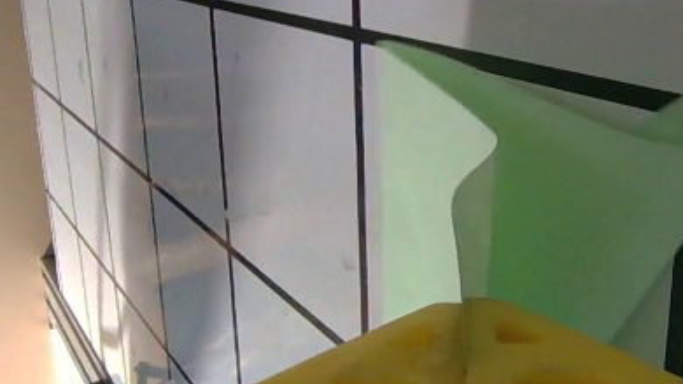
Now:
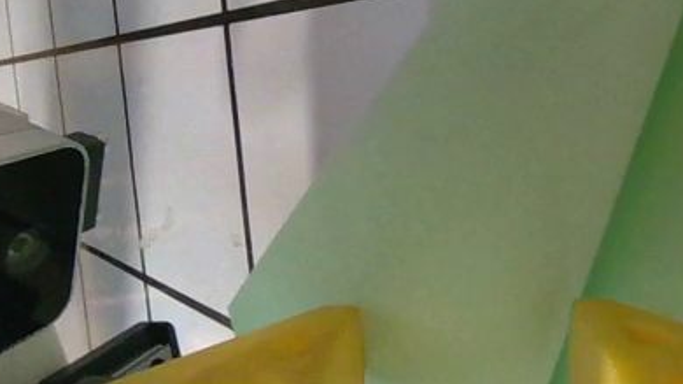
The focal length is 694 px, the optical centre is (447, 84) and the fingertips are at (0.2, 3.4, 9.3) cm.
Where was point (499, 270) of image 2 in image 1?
out of view
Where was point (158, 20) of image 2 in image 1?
[264, 1]
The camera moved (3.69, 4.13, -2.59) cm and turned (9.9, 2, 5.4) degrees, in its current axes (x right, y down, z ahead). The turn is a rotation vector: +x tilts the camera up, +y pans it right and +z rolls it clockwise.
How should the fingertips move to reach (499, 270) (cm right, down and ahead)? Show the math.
Same point in image 1: out of view, so can't triangulate
Depth by eye ~ 8.9 cm
Right of the camera = (x - centre x) * depth / focal length = (499 - 447) * 8.9 / 694 = 0.7 cm
Down from the camera = (y - centre y) * depth / focal length = (270 - 84) * 8.9 / 694 = 2.4 cm
From the fingertips = (right, down, depth) - fingertips = (0.7, 2.4, 8.9) - (0.2, 3.4, 9.3) = (0.5, -1.0, -0.4) cm
If I closed now, would that point be between the fingertips? maybe
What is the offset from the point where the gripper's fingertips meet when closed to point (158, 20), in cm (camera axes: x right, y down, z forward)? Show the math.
Same point in image 1: (264, 1)
Lens distortion: small
Corrected for the turn = (264, 1) rotated by (-9.9, -2, -5.4) degrees = (237, 140)
Shift in y = 140 - 20 = 120 px
Pixels from centre = 140 - 84 = 56 px
Depth = (focal length * move down - pixels from centre * move ahead) / shift = (694 * 4.13 - 56 * (-2.59)) / 120 = (2866.22 - (-145.04)) / 120 = 3011.26 / 120 = 25.1 cm
Right of the camera = (x - centre x) * depth / focal length = (158 - 447) * 25.1 / 694 = -10.5 cm
Down from the camera = (y - centre y) * depth / focal length = (20 - 84) * 25.1 / 694 = -2.3 cm
From the fingertips = (right, down, depth) - fingertips = (-10.5, -2.3, 25.1) - (0.2, 3.4, 9.3) = (-10.7, -5.7, 15.8) cm
If I closed now, would that point be between the fingertips? no
